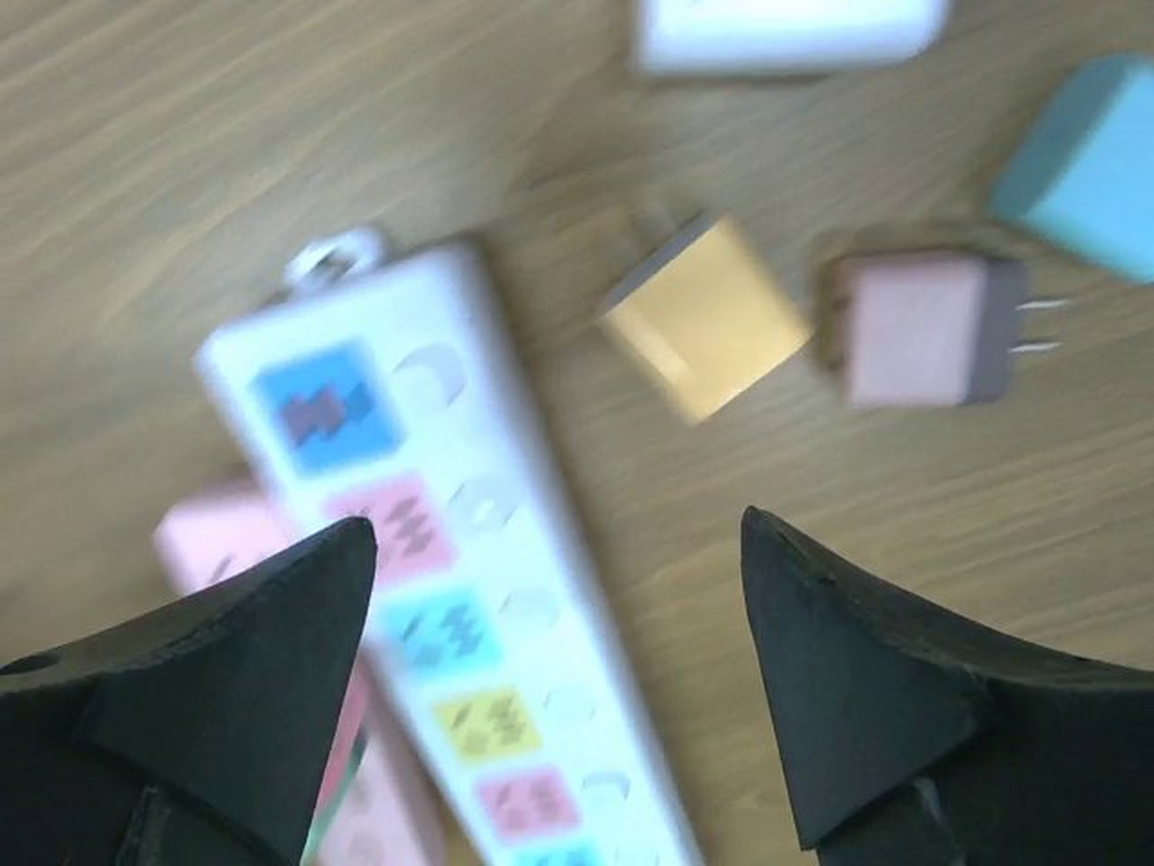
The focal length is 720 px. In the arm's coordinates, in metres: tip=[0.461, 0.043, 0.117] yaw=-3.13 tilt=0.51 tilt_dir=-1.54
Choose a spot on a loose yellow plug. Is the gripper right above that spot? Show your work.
Loose yellow plug: at (707, 316)
Going straight down, the gripper lands at: (568, 402)
Offset right in the image ≈ 0.039 m
Offset up in the image ≈ 0.033 m
Image right, in the arm's axes = (cos(yaw), sin(yaw)) = (cos(-3.13), sin(-3.13)) = (-1.000, -0.012)
Image up, in the arm's axes = (-sin(yaw), cos(yaw)) = (0.012, -1.000)
Move = offset right · image right + offset up · image up = 0.039 · (-1.000, -0.012) + 0.033 · (0.012, -1.000) = (-0.039, -0.033) m
Target = tip + move = (0.461, 0.043) + (-0.039, -0.033) = (0.422, 0.010) m
Length of the move = √((-0.039)² + (-0.033)²) = 0.051 m
Lined up (within 0.02 m)? 0.051 ≥ 0.02, so no
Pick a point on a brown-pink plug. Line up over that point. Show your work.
Brown-pink plug: at (920, 325)
Going straight down, the gripper lands at: (568, 402)
Offset right in the image ≈ 0.096 m
Offset up in the image ≈ 0.030 m
Image right, in the arm's axes = (cos(yaw), sin(yaw)) = (cos(-3.13), sin(-3.13)) = (-1.000, -0.012)
Image up, in the arm's axes = (-sin(yaw), cos(yaw)) = (0.012, -1.000)
Move = offset right · image right + offset up · image up = 0.096 · (-1.000, -0.012) + 0.030 · (0.012, -1.000) = (-0.096, -0.031) m
Target = tip + move = (0.461, 0.043) + (-0.096, -0.031) = (0.365, 0.012) m
Length of the move = √((-0.096)² + (-0.031)²) = 0.101 m
Already lined up (within 0.02 m)? 0.101 ≥ 0.02, so no
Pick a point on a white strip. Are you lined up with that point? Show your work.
White strip: at (451, 596)
Going straight down, the gripper lands at: (568, 402)
Offset right in the image ≈ -0.038 m
Offset up in the image ≈ -0.057 m
Image right, in the arm's axes = (cos(yaw), sin(yaw)) = (cos(-3.13), sin(-3.13)) = (-1.000, -0.012)
Image up, in the arm's axes = (-sin(yaw), cos(yaw)) = (0.012, -1.000)
Move = offset right · image right + offset up · image up = -0.038 · (-1.000, -0.012) + (-0.057) · (0.012, -1.000) = (0.037, 0.057) m
Target = tip + move = (0.461, 0.043) + (0.037, 0.057) = (0.498, 0.100) m
Length of the move = √(0.037² + 0.057²) = 0.068 m
Lined up (within 0.02 m)? 0.068 ≥ 0.02, so no
